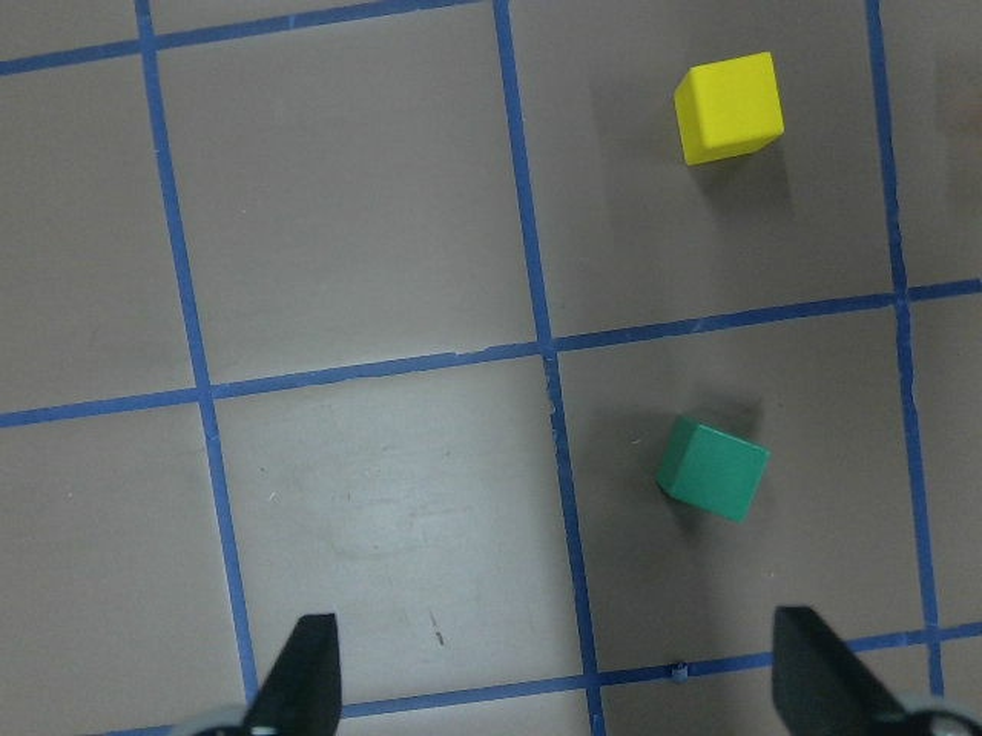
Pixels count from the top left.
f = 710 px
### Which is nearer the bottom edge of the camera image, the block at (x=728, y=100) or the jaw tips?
the jaw tips

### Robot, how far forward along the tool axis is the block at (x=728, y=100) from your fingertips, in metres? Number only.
0.291

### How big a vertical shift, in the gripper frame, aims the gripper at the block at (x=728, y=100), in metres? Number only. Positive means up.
0.189

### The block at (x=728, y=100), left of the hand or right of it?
right

